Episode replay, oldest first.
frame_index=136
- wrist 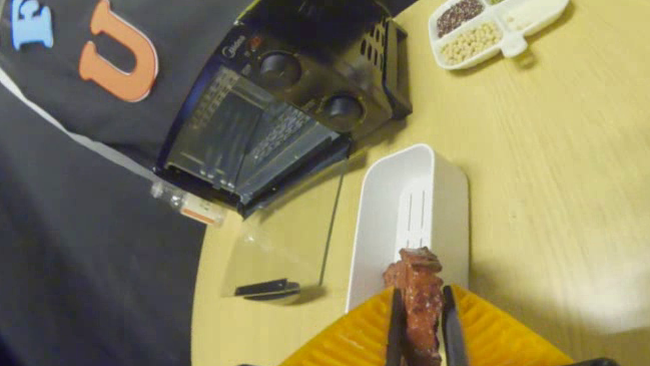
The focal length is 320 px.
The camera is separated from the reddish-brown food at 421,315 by 110 mm.
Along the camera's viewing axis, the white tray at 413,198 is 250 mm out.
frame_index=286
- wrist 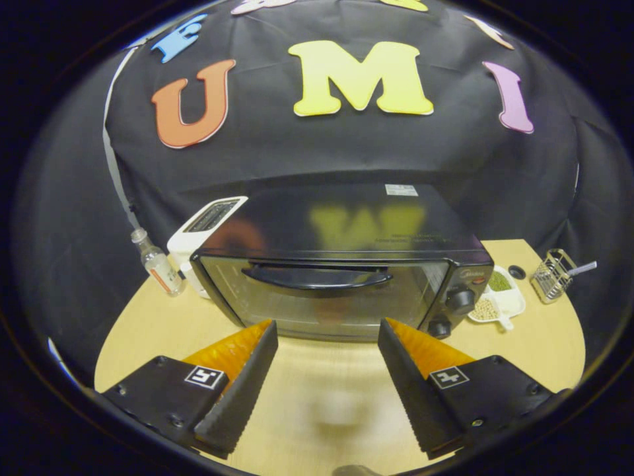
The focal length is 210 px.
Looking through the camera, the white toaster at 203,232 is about 337 mm away.
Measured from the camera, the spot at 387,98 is 392 mm away.
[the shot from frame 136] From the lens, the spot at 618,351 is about 82 mm away.
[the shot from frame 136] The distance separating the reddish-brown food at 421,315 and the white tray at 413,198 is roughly 151 mm.
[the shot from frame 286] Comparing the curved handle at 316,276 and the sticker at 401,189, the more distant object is the sticker.
